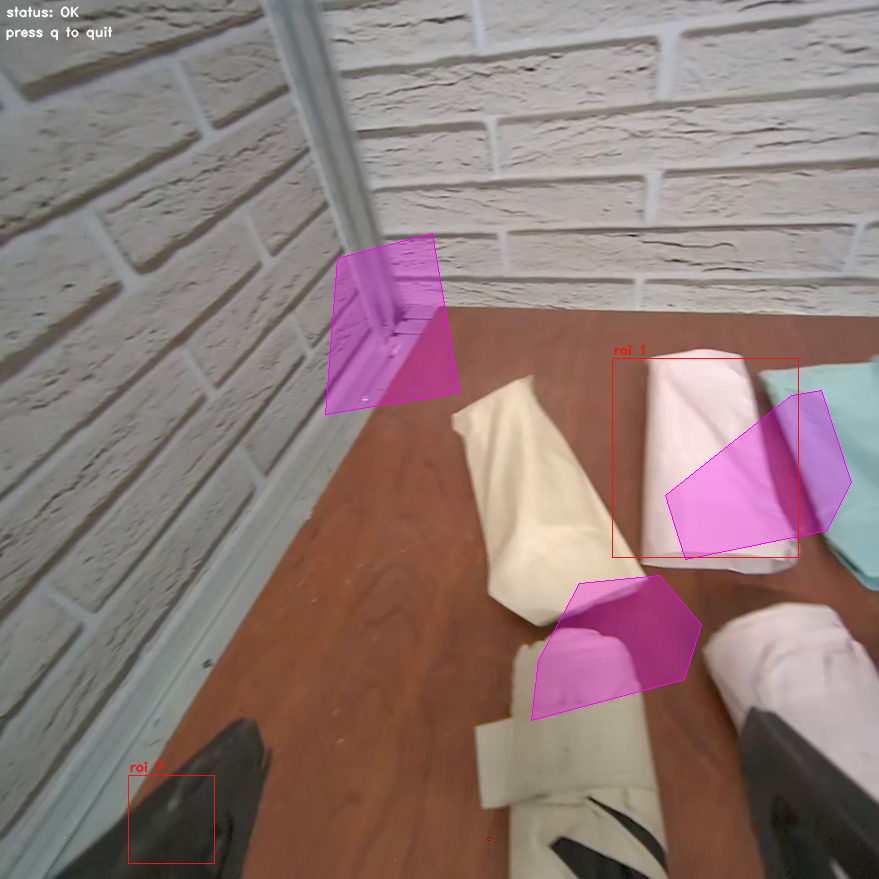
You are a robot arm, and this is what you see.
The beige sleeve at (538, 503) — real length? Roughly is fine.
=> 6 inches.
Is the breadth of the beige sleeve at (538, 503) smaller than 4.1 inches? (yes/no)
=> Yes.
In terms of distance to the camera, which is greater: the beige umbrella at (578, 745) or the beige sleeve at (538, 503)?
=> The beige sleeve.
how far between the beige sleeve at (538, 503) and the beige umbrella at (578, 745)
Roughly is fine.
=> 5 inches.
